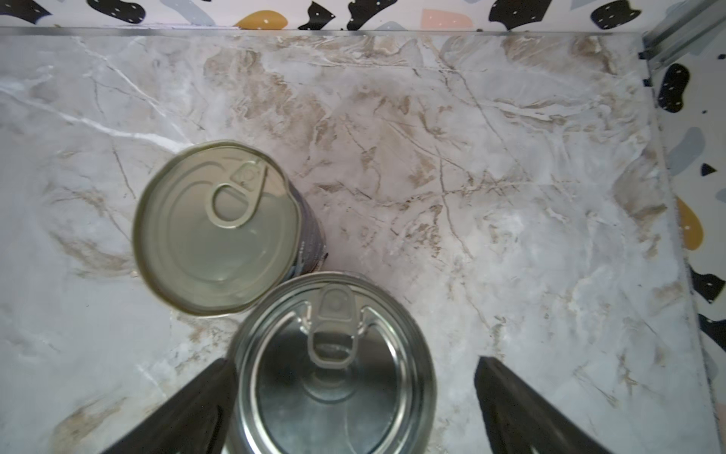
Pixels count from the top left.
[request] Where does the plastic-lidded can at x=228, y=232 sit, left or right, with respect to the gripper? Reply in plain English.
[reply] From the hand's current position, the plastic-lidded can at x=228, y=232 is to the left.
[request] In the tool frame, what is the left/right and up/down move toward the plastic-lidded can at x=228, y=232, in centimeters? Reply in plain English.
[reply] To center the plastic-lidded can at x=228, y=232 on the tool axis, the gripper moves 5.9 cm left and 3.4 cm up.
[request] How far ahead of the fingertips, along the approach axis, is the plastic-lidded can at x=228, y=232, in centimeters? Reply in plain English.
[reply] In the pointing direction, the distance still to close between the jaws and the plastic-lidded can at x=228, y=232 is 3.8 cm.
